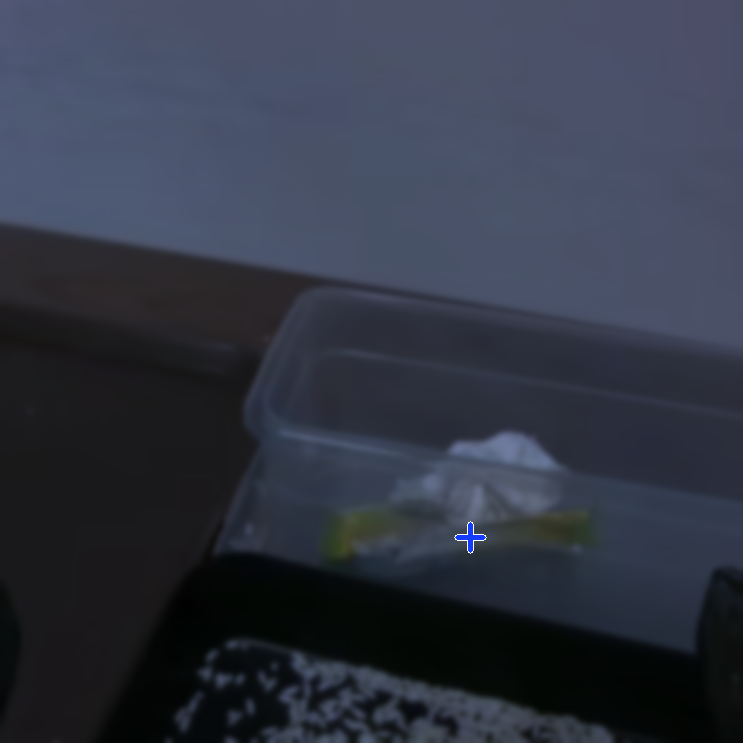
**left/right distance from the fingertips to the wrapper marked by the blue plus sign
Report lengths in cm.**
Should be 5 centimetres right.

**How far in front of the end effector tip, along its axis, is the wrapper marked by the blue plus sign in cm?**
About 17 centimetres, forward only.

